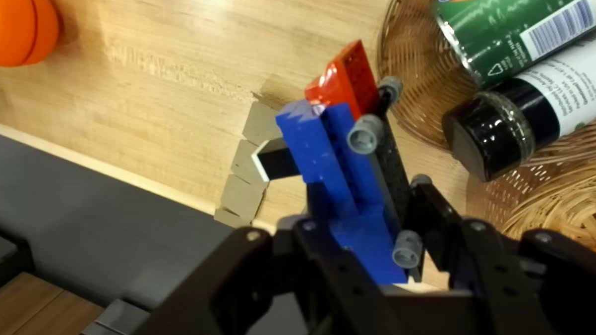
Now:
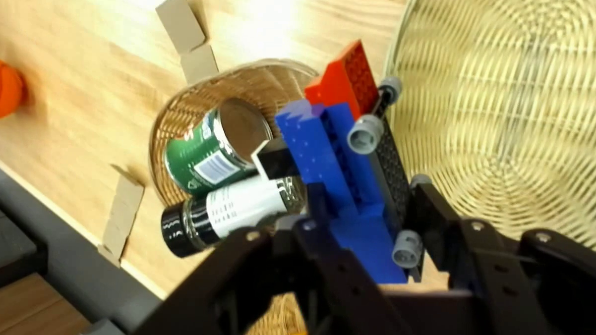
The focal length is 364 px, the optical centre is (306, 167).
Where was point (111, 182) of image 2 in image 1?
[233, 121]
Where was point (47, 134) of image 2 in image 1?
[108, 78]
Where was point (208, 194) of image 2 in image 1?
[522, 76]
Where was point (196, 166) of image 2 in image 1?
[525, 32]
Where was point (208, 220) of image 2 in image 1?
[550, 113]
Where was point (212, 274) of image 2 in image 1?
on the gripper
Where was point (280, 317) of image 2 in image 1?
hidden
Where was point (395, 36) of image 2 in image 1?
out of view
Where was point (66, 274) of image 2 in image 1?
[59, 266]
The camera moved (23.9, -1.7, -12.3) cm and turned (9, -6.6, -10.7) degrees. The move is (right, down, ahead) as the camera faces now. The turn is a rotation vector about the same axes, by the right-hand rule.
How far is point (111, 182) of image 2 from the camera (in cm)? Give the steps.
Same point in image 1: (233, 121)
Lens distortion: small
Corrected for the turn = (233, 121) rotated by (-9, 6.6, 10.7) degrees = (280, 170)
Shift in x = 280 − 111 = 169 px
Pixels from centre = 280 − 306 = -26 px
Depth = (focal length × move right − pixels from centre × move ahead) / shift = (364 × 23.9 − (-26) × (-12.3)) / 169 = (8699.6 − 319.8) / 169 = 8379.8 / 169 = 49.6 cm
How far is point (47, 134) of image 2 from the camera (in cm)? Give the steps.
Same point in image 1: (108, 78)
Lens distortion: small
Corrected for the turn = (108, 78) rotated by (-9, 6.6, 10.7) degrees = (177, 111)
Shift in x = 177 − 47 = 130 px
Pixels from centre = 177 − 306 = -129 px
Depth = (focal length × move right − pixels from centre × move ahead) / shift = (364 × 23.9 − (-129) × (-12.3)) / 130 = (8699.6 − 1586.7) / 130 = 7112.9 / 130 = 54.7 cm
